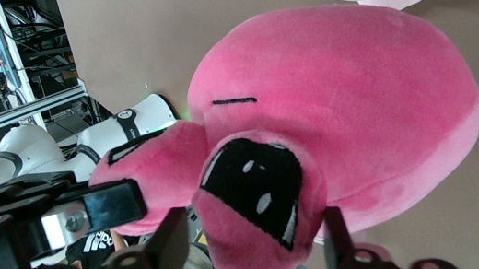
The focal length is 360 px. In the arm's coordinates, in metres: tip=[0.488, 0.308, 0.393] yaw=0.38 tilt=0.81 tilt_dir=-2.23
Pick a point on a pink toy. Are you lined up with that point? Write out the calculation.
Pink toy: pixel (344, 106)
Spot straight below the gripper: (254, 221)
Error right in the image ~ 0.012 m
Error up in the image ~ 0.043 m
Image right, in the arm's axes = (cos(yaw), sin(yaw)) = (cos(0.38), sin(0.38)) = (0.929, 0.371)
Image up, in the arm's axes = (-sin(yaw), cos(yaw)) = (-0.371, 0.929)
Move = error right * image right + error up * image up = 0.012 * (0.929, 0.371) + 0.043 * (-0.371, 0.929) = (-0.005, 0.044) m
Goal = tip + move = (0.488, 0.308) + (-0.005, 0.044) = (0.483, 0.352) m
Distance to move = sqrt((-0.005)**2 + 0.044**2) = 0.044 m
Lined up (within 0.02 m)? 0.044 >= 0.02, so no
